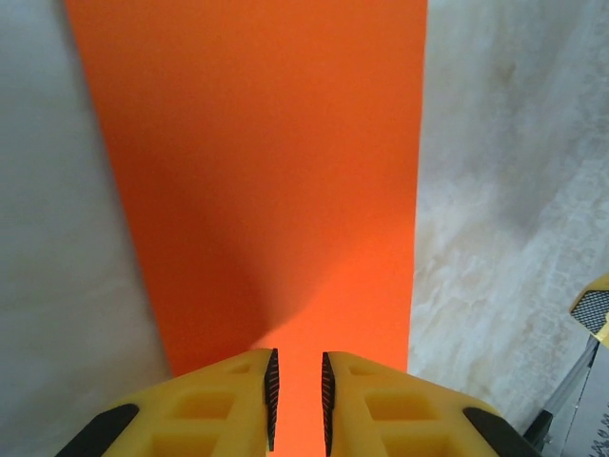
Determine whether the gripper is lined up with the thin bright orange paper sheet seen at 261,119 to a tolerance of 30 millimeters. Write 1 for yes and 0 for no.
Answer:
0
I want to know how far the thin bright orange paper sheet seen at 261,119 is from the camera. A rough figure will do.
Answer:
86 millimeters
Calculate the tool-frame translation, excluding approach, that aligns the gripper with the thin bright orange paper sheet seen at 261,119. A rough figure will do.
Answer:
left 9 millimeters, up 57 millimeters
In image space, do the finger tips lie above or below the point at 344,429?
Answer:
above
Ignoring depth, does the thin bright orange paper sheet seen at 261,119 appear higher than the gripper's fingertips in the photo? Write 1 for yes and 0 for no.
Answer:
1
